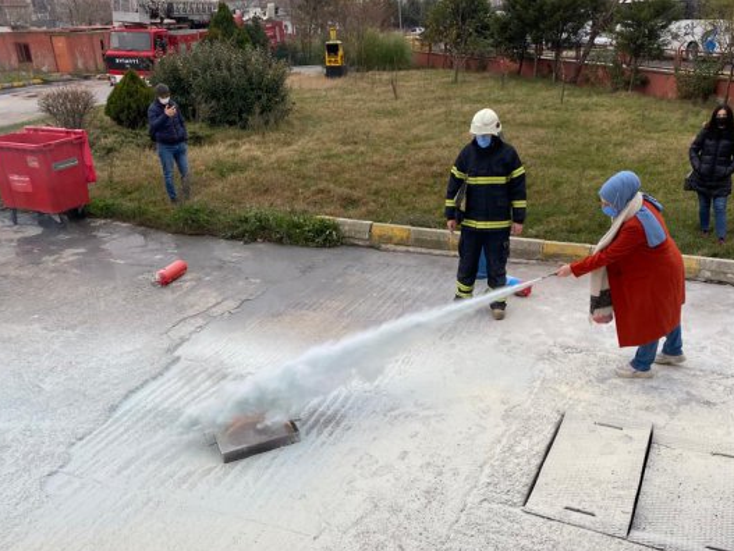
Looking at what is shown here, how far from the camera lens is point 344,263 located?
7.42m

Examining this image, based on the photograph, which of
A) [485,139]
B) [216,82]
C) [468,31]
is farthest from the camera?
[468,31]

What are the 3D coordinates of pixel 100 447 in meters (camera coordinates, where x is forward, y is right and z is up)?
(4.26, -1.70, -1.10)

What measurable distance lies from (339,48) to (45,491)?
25.1 metres

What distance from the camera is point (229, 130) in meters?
14.8

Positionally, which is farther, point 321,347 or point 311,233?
point 311,233

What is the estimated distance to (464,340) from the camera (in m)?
5.46

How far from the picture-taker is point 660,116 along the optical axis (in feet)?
50.6

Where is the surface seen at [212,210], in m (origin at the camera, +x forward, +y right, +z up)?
(8.69, -2.01, 0.84)

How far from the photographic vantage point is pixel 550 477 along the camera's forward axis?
375cm

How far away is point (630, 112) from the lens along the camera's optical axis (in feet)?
53.1

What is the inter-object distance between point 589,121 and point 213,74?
852 centimetres

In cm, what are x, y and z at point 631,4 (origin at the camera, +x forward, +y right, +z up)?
(2066, 836, 854)

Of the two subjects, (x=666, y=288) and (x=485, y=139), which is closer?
(x=666, y=288)

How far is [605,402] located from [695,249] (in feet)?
10.7

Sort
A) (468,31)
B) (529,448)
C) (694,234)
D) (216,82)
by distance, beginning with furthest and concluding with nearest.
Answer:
1. (468,31)
2. (216,82)
3. (694,234)
4. (529,448)

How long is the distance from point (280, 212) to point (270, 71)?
7.54 metres

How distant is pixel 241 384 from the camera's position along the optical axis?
4786 mm

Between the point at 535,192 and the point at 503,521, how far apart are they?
6520 mm

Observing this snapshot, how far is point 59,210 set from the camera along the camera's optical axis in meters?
8.75

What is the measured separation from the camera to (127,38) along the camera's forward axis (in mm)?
21492

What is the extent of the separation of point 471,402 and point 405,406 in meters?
0.46

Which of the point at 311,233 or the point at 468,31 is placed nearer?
the point at 311,233
